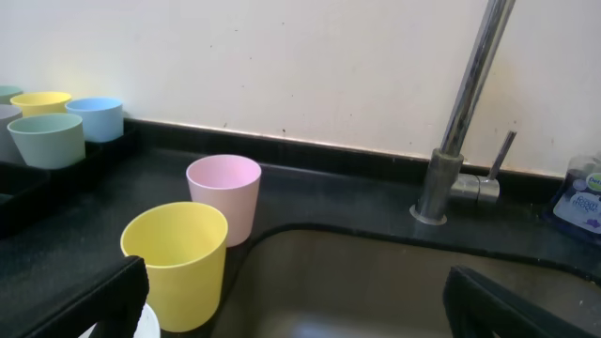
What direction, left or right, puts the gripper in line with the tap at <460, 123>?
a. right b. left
a.
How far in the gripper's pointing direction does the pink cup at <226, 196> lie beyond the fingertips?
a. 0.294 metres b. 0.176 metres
b.
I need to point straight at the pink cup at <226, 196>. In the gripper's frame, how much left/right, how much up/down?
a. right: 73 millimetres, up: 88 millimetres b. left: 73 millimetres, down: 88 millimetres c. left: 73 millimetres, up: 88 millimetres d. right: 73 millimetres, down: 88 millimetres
b.
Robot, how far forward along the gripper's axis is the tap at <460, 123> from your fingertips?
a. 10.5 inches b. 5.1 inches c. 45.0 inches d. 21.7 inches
a.
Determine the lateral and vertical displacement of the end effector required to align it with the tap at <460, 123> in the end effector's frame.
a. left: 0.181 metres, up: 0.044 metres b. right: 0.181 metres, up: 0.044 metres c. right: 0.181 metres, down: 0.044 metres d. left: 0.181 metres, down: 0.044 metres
c.
